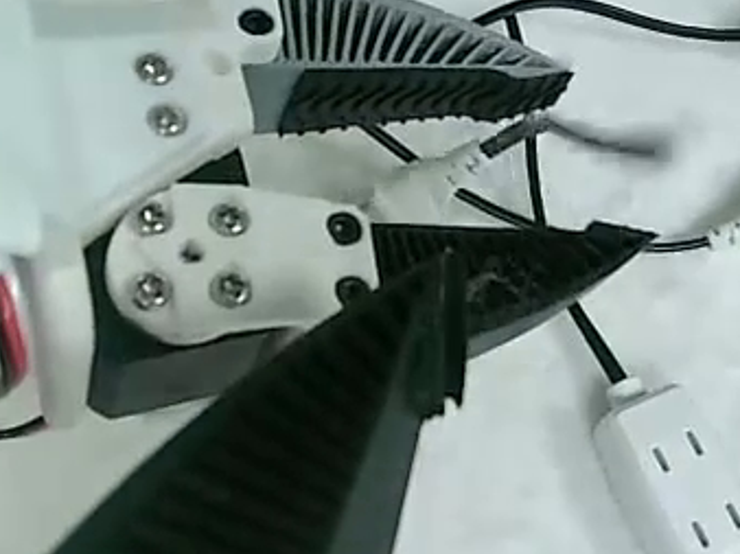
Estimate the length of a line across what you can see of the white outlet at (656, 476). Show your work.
Actual size ≈ 3.4 cm
Edge pixels: (614, 496), (719, 447)
Size in pixels = √((719 − 614)² + (496 − 447)²) = 116 px
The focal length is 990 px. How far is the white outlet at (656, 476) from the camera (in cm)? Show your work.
Depth = focal length × actual size ÷ size in pixels = 990 × 3.4 ÷ 116 = 29.0 cm
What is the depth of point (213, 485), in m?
0.09
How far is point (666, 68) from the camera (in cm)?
38.2
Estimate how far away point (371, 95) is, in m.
0.19
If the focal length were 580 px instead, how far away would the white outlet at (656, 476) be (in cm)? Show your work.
Depth = focal length × actual size ÷ size in pixels = 580 × 3.4 ÷ 116 = 17.0 cm
